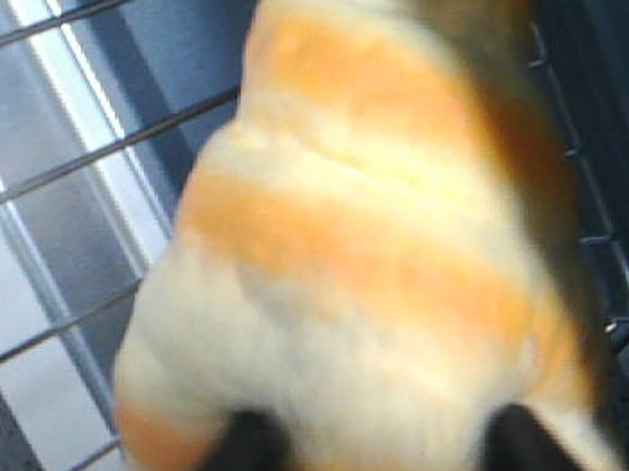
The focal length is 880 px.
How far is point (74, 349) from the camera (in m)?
0.211
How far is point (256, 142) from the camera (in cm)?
11.6
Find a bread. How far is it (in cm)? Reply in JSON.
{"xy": [371, 279], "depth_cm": 10.8}
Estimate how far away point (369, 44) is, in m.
0.114
